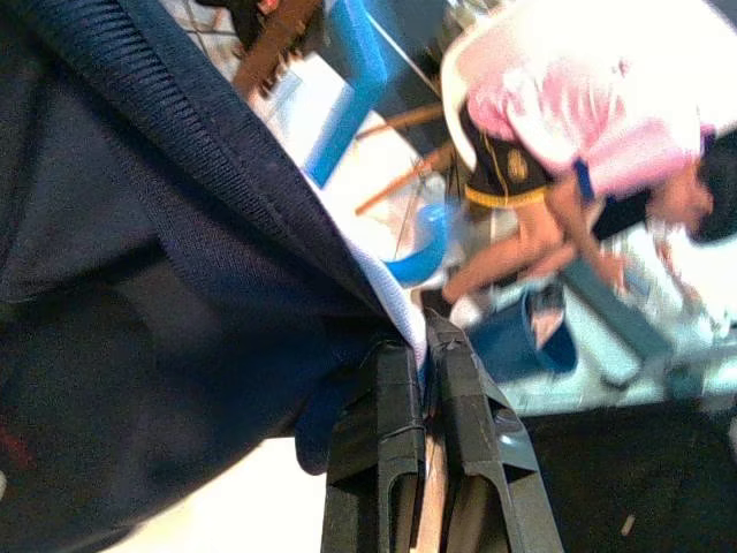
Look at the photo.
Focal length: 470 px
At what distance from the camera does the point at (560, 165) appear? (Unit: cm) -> ~104.5 cm
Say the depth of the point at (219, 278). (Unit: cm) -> ~8.8 cm
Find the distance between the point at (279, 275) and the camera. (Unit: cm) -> ~9.9 cm
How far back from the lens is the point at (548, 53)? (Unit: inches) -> ~45.4 in
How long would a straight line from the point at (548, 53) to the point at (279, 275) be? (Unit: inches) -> ~50.0 in
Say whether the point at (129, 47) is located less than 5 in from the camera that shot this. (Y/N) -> Y
